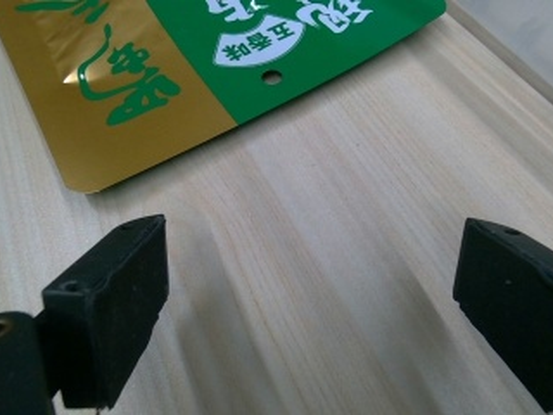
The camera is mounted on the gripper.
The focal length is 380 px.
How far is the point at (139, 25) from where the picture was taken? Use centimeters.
about 15.5 centimeters
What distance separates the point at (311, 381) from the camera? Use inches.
about 4.1 inches
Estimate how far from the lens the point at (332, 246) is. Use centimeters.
about 12.0 centimeters
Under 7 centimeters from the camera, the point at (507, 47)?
no
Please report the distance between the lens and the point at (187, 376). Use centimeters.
about 10.4 centimeters
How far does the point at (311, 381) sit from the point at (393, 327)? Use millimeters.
about 28 millimeters
